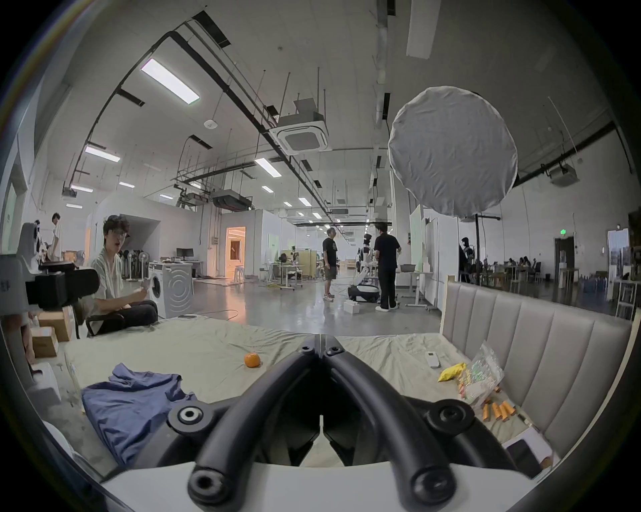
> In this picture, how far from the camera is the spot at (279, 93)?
Approximately 372.0 cm
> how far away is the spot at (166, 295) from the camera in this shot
Approximately 212.7 cm
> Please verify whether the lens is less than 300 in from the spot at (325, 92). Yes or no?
Yes
